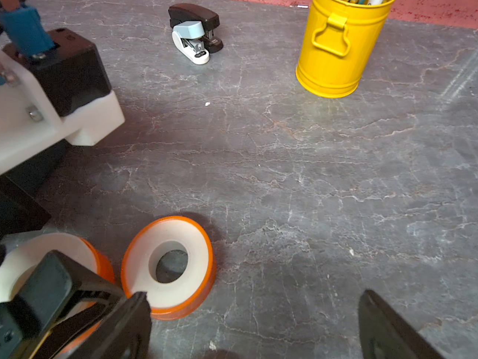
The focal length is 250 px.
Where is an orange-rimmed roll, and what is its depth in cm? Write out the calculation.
Location: (175, 297)
Edges: (134, 237), (206, 296)
Apparent size = sqrt((206 - 134)**2 + (296 - 237)**2) = 93 px
Actual size ~ 7.3 cm
Depth = focal length * actual size / apparent size = 250 * 7.3 / 93 = 19.6 cm
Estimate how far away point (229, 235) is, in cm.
23.5
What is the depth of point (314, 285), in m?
0.215
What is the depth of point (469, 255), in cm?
23.3
